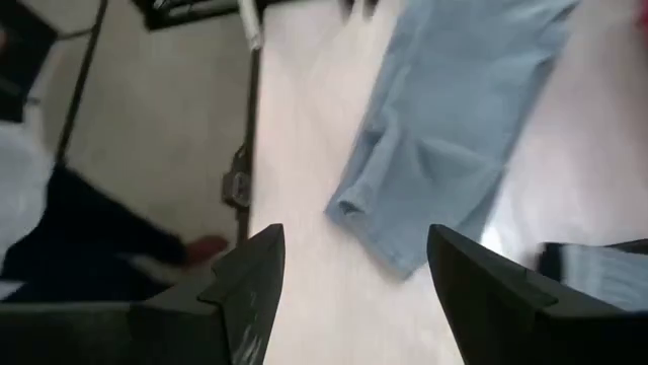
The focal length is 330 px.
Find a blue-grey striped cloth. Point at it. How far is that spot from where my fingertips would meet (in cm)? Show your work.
Where the fingertips would meet: at (357, 239), depth ≈ 10.9 cm
Blue-grey striped cloth: at (473, 49), depth ≈ 52.5 cm
Forward = object depth - fingertip depth = 52.5 - 10.9 = 41.6 cm
Right of the fingertips ≈ 22.9 cm
Down from the fingertips ≈ -23.6 cm
Straight-line distance = sqrt(forward^2 + right^2 + down^2) = sqrt(41.6^2 + 22.9^2 + (-23.6)^2) = 53.0 cm
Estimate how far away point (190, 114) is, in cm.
171.3
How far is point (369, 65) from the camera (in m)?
0.576
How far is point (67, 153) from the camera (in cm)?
182.4
